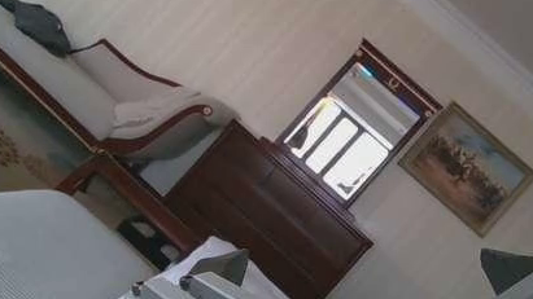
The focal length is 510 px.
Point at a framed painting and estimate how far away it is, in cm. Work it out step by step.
Pixel: (458, 161)
Edges: (424, 130), (510, 206)
Apparent size = sqrt((510 - 424)^2 + (206 - 130)^2) = 115 px
Real size ≈ 81.4 cm
Distance from the camera = focal length * real size / apparent size = 510 * 81.4 / 115 = 361.0 cm
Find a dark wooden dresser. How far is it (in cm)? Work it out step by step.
Pixel: (245, 194)
Edges: (201, 158), (339, 280)
Apparent size = sqrt((339 - 201)^2 + (280 - 158)^2) = 184 px
Real size ≈ 114.1 cm
Distance from the camera = focal length * real size / apparent size = 510 * 114.1 / 184 = 316.3 cm
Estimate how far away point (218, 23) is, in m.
3.694
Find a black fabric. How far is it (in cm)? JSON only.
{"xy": [38, 22], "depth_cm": 319.3}
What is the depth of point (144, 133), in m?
2.888
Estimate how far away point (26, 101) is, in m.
3.283
